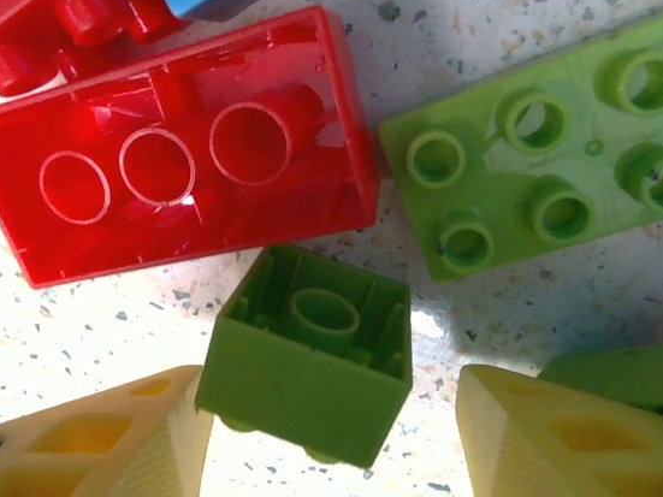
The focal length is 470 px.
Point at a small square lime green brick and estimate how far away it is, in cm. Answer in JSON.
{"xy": [309, 367], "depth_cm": 7.1}
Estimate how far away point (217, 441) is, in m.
0.123
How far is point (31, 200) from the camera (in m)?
0.087
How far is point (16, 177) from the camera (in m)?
0.085
